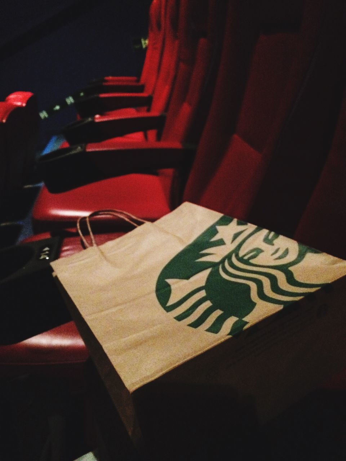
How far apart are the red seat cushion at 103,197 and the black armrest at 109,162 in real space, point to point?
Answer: 0.20 m.
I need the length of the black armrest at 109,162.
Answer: 0.45 m.
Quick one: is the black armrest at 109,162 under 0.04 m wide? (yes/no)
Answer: No.
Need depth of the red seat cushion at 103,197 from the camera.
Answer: 1.60 m.
